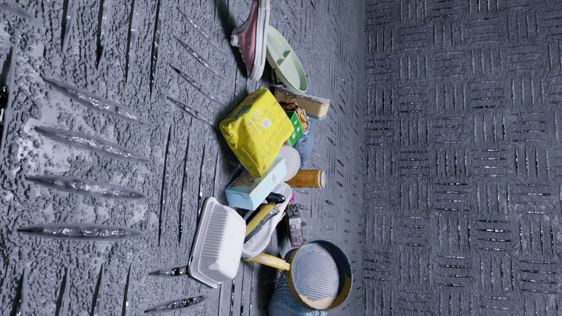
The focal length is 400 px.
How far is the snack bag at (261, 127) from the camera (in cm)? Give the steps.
Edge pixels: (236, 158), (284, 110)
True size ≈ 16.8 cm
Apparent size = √((284 - 236)² + (158 - 110)²) = 68 px
Depth = focal length × true size / apparent size = 400 × 16.8 / 68 = 98.8 cm
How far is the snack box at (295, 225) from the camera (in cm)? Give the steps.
Edge pixels: (290, 204), (297, 247)
True size ≈ 14.2 cm
Apparent size = √((297 - 290)² + (247 - 204)²) = 44 px
Depth = focal length × true size / apparent size = 400 × 14.2 / 44 = 129.1 cm
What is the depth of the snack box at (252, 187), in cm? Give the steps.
Edge pixels: (232, 206), (282, 157)
True size ≈ 17.4 cm
Apparent size = √((282 - 232)² + (206 - 157)²) = 70 px
Depth = focal length × true size / apparent size = 400 × 17.4 / 70 = 99.4 cm
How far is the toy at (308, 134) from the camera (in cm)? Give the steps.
Edge pixels: (308, 75), (299, 168)
True size ≈ 31.8 cm
Apparent size = √((308 - 299)² + (168 - 75)²) = 93 px
Depth = focal length × true size / apparent size = 400 × 31.8 / 93 = 136.8 cm
